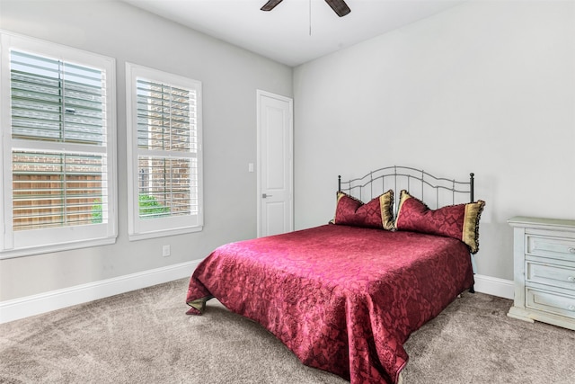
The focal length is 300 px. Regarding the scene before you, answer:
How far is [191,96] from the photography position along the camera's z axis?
343cm

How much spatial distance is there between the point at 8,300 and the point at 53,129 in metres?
1.40

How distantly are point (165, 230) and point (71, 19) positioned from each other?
210 cm

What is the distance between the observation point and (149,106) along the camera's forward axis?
10.1 feet

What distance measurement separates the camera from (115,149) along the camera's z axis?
286 cm

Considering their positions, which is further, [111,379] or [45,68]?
[45,68]

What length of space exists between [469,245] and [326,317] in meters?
1.70

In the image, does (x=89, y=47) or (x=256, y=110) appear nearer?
(x=89, y=47)

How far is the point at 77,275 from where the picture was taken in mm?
2678

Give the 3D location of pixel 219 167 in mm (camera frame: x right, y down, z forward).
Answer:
(-841, -301, 3707)

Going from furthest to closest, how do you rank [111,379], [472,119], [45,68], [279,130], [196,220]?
[279,130]
[196,220]
[472,119]
[45,68]
[111,379]

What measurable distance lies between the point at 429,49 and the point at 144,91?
3024mm

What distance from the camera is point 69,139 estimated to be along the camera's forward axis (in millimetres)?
2592

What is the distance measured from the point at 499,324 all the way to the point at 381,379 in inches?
55.9

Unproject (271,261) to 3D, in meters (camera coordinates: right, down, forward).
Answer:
(-0.10, 0.46, 1.99)

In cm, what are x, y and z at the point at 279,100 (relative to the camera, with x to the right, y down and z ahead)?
(-11, -136, 443)

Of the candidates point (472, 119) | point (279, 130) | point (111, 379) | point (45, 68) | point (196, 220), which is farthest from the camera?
point (279, 130)

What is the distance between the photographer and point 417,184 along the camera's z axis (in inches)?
131

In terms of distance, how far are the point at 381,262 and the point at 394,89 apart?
235 centimetres

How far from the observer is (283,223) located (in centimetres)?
452

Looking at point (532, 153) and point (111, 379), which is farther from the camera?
point (532, 153)

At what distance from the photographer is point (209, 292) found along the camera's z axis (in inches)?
95.3

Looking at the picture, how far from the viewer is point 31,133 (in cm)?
240
